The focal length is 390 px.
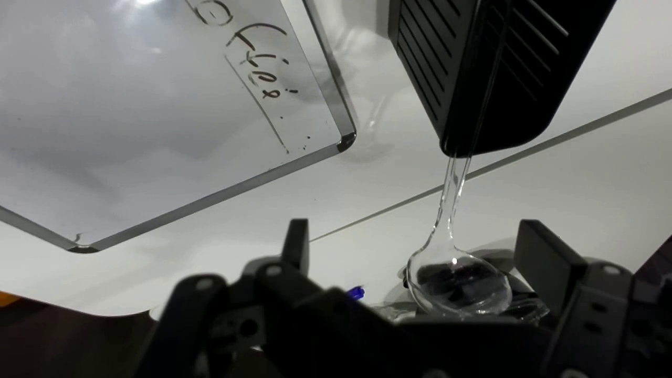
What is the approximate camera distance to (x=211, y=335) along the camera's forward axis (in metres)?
0.094

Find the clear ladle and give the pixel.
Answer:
(455, 280)

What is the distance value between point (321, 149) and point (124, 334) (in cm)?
152.4

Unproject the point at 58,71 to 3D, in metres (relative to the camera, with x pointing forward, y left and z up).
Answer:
(0.224, 0.162, 0.069)

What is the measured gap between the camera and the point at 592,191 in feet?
1.867

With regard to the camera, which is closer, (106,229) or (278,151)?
(278,151)

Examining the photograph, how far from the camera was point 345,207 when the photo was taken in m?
0.430

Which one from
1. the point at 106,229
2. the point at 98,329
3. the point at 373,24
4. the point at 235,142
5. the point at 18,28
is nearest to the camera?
the point at 18,28

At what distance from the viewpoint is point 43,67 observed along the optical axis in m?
0.220

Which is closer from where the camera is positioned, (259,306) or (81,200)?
(259,306)

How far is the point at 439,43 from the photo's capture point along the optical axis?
182 millimetres

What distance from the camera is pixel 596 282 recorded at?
0.109 metres

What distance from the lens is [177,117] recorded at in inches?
10.58

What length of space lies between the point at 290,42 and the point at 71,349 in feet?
5.615

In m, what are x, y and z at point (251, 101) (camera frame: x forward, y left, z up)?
(0.273, 0.062, 0.063)

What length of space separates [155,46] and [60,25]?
0.046 metres

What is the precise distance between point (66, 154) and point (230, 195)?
125 mm

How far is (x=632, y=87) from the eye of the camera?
0.387 m
